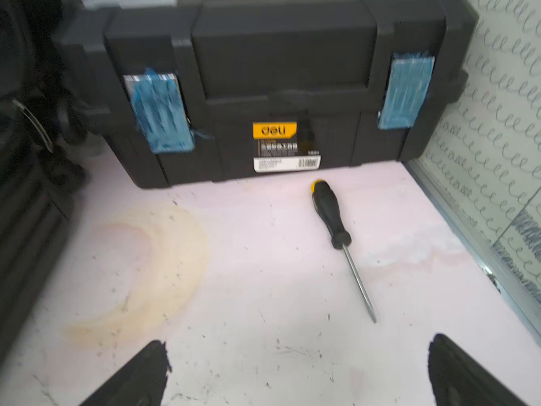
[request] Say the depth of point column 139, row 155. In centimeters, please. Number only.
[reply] 31.1
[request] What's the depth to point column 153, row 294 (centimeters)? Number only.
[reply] 26.8
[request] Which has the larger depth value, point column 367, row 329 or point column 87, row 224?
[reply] point column 87, row 224
